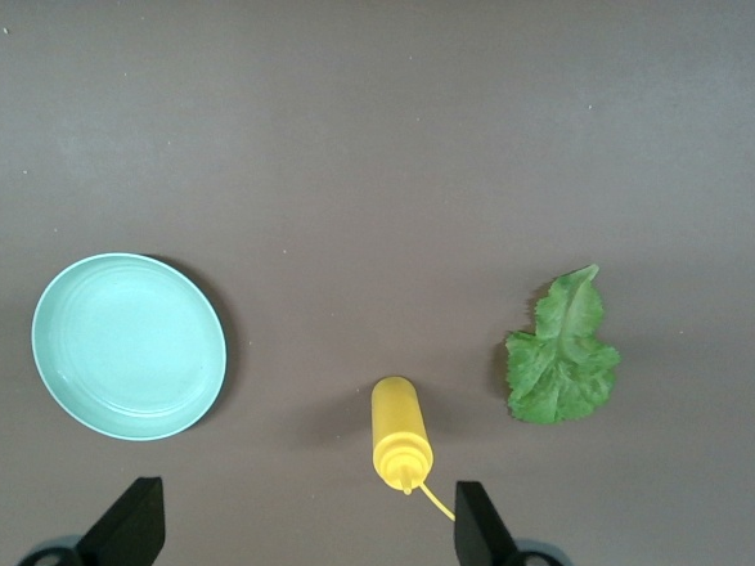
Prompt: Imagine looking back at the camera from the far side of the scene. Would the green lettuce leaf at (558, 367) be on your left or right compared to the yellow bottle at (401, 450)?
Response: left

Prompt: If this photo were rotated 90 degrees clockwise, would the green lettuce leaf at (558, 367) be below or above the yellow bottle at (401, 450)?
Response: below

